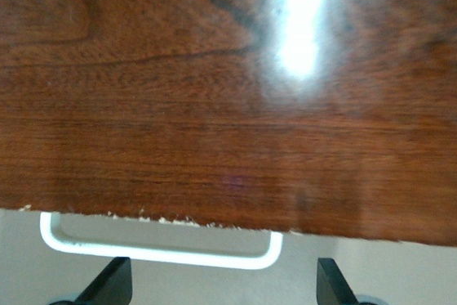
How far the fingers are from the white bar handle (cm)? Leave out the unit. 13.1
